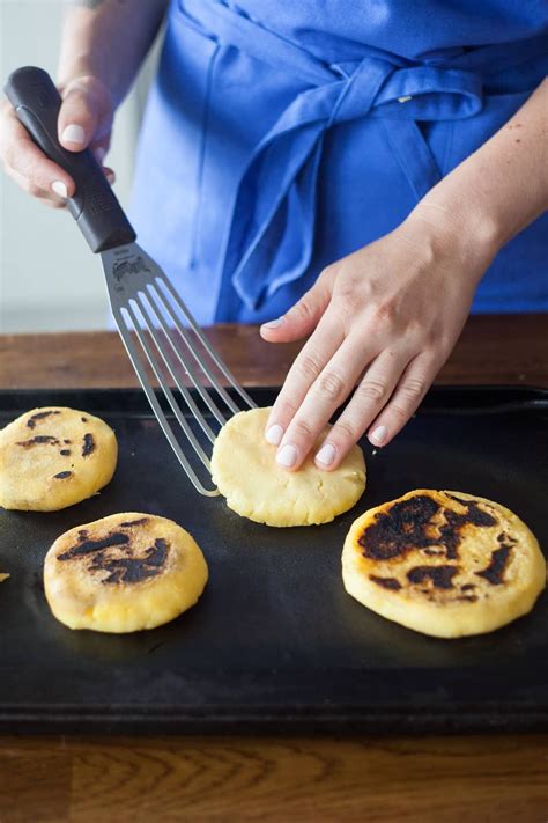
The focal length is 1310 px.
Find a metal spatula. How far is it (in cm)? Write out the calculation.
Position in the image: (133, 281)
Edge pixels: (22, 70), (216, 493)
Apparent size = sqrt((216 - 22)^2 + (493 - 70)^2) = 465 px
Actual size: about 26.0 cm
Depth = focal length * actual size / apparent size = 1310 * 26.0 / 465 = 73.2 cm
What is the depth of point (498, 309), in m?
0.879
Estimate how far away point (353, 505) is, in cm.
69.2
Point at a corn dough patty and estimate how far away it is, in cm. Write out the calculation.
Position in the image: (444, 563)
Edge pixels: (342, 553), (543, 574)
Apparent size = sqrt((543 - 342)^2 + (574 - 553)^2) = 202 px
Actual size: about 9.8 cm
Depth = focal length * actual size / apparent size = 1310 * 9.8 / 202 = 63.6 cm
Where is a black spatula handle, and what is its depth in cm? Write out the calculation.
Position in the image: (76, 163)
Edge pixels: (16, 71), (118, 244)
Apparent size = sqrt((118 - 16)^2 + (244 - 71)^2) = 201 px
Actual size: about 11.2 cm
Depth = focal length * actual size / apparent size = 1310 * 11.2 / 201 = 73.0 cm
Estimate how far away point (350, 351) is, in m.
0.690
